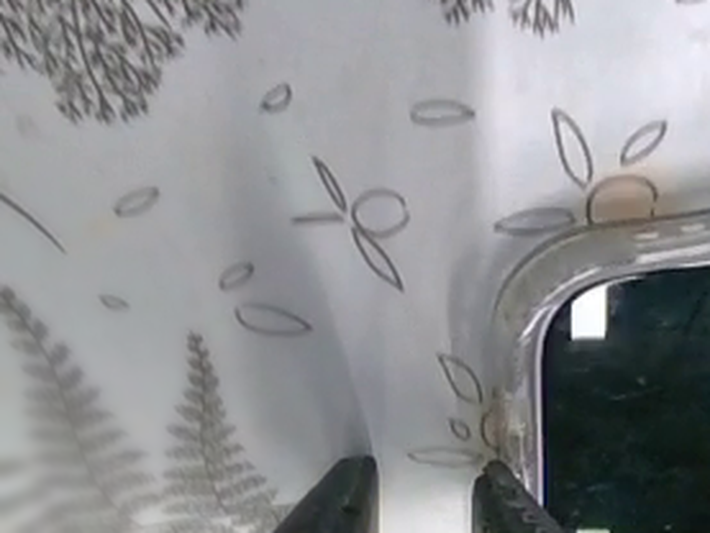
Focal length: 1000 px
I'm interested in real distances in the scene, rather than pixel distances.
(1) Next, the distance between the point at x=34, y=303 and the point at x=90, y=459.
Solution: 3 cm
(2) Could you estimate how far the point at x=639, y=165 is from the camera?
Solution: 13 cm
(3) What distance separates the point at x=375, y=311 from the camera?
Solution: 13 cm
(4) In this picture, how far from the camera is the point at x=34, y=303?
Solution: 13 cm
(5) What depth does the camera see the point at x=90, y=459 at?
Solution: 14 cm
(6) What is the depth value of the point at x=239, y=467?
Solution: 15 cm
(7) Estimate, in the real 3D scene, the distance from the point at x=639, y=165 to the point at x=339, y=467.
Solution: 6 cm
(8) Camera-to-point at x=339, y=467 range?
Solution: 14 cm
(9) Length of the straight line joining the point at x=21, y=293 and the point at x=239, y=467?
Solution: 4 cm
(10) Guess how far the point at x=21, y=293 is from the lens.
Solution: 13 cm
